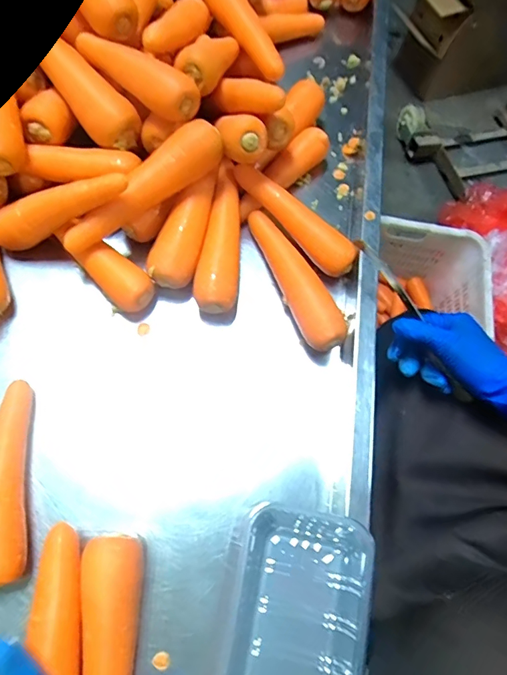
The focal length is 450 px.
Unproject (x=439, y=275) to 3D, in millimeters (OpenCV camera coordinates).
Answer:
(558, -185, 1339)

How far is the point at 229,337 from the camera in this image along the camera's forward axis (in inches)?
20.41

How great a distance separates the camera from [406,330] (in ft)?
1.465

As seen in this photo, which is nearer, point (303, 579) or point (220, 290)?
point (303, 579)

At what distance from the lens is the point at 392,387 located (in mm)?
493

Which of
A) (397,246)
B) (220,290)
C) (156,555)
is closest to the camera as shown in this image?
(156,555)

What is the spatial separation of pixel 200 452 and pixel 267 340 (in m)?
0.146

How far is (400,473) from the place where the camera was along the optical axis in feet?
1.538

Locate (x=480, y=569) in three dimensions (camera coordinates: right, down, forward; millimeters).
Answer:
(204, 208, 401)

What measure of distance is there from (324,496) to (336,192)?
0.376 meters

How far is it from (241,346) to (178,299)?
0.295ft

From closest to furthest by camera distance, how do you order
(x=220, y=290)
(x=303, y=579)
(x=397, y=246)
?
(x=303, y=579) < (x=220, y=290) < (x=397, y=246)

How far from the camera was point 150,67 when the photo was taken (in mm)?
456

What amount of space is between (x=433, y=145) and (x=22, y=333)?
1511mm

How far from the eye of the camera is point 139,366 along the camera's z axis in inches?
19.23

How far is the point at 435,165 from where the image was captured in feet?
4.988

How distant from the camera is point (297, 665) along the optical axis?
1.014 feet

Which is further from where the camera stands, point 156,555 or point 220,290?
point 220,290

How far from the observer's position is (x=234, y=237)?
1.652ft

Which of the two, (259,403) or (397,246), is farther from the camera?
(397,246)

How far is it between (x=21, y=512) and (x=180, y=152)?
0.366 m

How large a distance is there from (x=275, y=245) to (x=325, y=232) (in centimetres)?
5.8

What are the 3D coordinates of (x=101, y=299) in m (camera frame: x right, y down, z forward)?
(-0.168, -0.042, 0.493)
